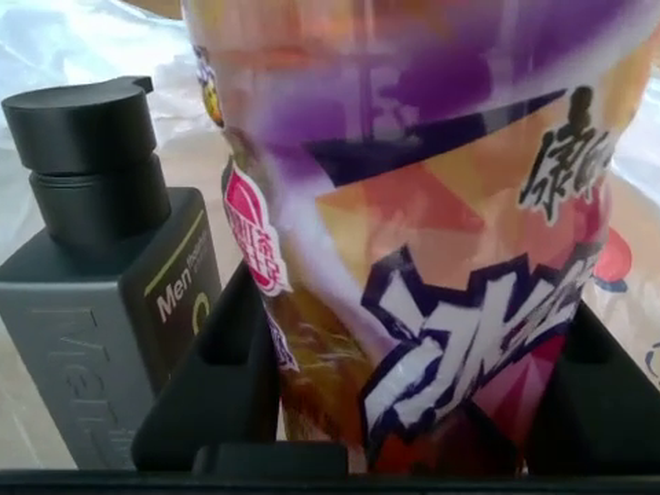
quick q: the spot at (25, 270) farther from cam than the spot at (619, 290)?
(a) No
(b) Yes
(a)
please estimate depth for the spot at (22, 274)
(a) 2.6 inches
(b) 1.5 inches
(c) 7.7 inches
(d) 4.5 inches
(d)
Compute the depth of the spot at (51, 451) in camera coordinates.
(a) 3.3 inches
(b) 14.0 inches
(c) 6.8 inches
(c)
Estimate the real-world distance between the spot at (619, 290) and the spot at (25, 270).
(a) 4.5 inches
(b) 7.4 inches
(b)
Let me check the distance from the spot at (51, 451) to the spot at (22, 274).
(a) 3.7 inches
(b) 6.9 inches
(a)
